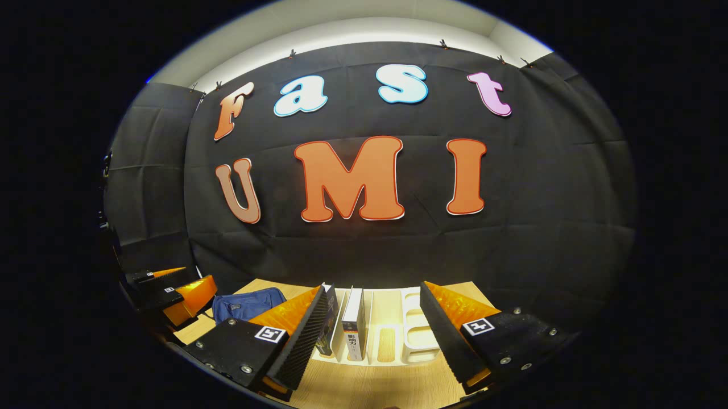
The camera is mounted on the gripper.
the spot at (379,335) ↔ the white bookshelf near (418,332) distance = 19.3cm
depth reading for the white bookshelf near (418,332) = 32.6cm
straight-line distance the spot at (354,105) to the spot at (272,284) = 93.8cm
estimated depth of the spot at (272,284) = 73.1cm
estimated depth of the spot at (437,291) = 12.1cm
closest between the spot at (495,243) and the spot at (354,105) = the spot at (354,105)
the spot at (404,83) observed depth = 49.9cm
